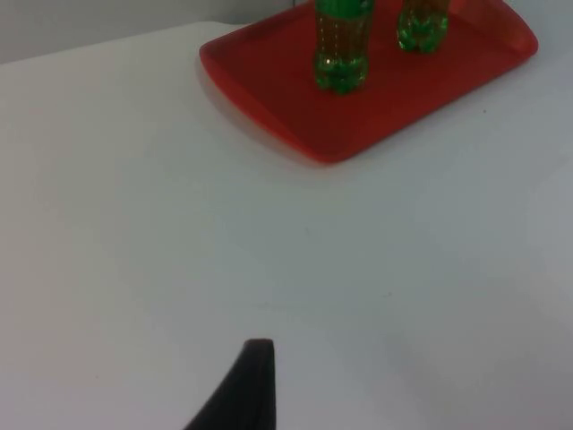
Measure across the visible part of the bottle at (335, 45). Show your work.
Actual span ≈ 5.5 cm
Opposite edges: (316, 45), (367, 47)
Apparent span = sqrt((367 - 316)^2 + (47 - 45)^2) = 51 px
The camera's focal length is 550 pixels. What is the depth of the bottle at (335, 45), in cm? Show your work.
Distance from the camera = focal length * actual span / apparent span = 550 * 5.5 / 51 = 59.3 cm
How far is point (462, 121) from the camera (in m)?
0.607
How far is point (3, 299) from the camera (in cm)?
46.3
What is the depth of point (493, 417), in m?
0.398
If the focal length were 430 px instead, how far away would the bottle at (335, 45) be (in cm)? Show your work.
Distance from the camera = focal length * actual span / apparent span = 430 * 5.5 / 51 = 46.4 cm
